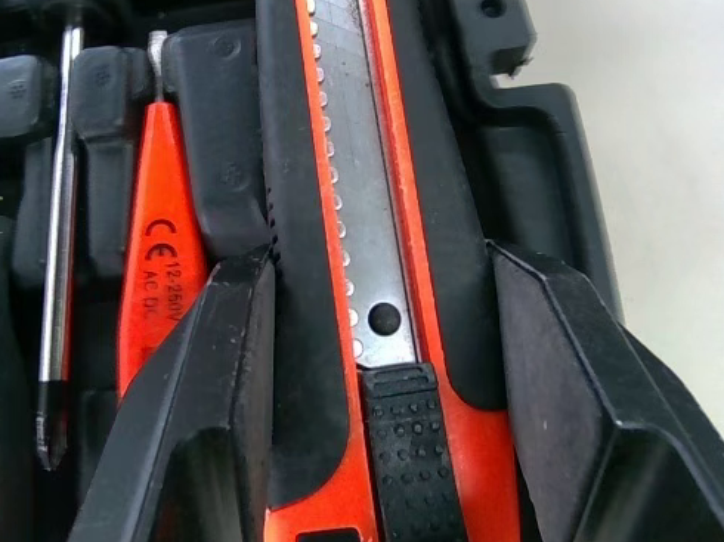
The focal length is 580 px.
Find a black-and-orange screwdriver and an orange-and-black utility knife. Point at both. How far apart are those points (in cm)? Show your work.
Black-and-orange screwdriver: pixel (164, 275), depth ≈ 10.6 cm
Orange-and-black utility knife: pixel (395, 454), depth ≈ 9.2 cm
Gap in the image plane ≈ 4.9 cm
Depth gap = 10.6 - 9.2 = 1.4 cm
Total distance = √(gap in the image plane² + depth gap²) = √(4.9² + 1.4²) = 5.1 cm
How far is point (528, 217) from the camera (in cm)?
9.9
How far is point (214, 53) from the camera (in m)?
0.116
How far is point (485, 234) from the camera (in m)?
0.105
